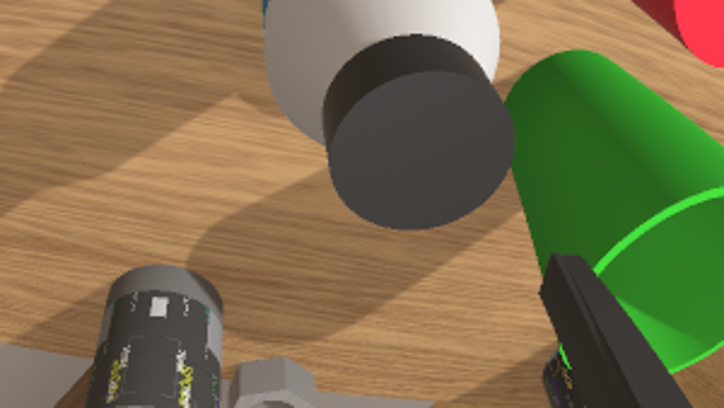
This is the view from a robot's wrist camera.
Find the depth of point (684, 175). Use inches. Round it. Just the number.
6
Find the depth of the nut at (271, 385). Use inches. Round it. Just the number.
12
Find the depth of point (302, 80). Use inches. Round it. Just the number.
5
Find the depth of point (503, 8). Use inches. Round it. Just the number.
8
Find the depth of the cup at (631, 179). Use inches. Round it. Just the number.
6
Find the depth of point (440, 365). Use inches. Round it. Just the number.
13
